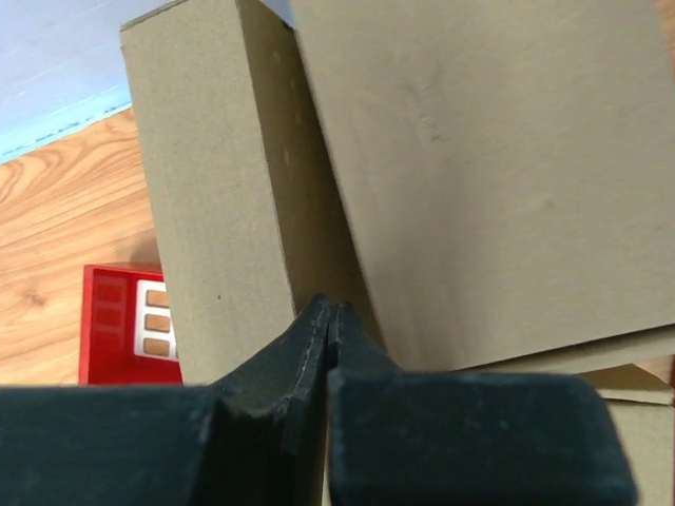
quick q: point 507,295 under 24 centimetres from the cam? (yes/no)
=> Yes
Estimate the camera's range to point 42,197. Measure in centimeters.
=> 28.2
Checking: how far is point 639,34 from point 134,37? Measure in centimeters.
=> 15.0
